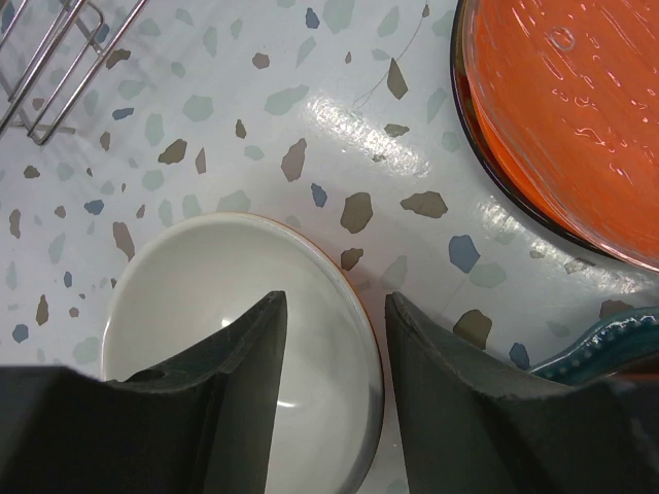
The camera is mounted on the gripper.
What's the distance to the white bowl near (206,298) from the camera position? 7.1 inches.
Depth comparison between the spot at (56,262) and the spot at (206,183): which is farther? The spot at (56,262).
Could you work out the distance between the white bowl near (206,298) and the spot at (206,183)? 2.6 inches.
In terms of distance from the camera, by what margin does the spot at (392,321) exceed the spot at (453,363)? 2.1 inches.
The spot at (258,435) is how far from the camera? 4.2 inches.
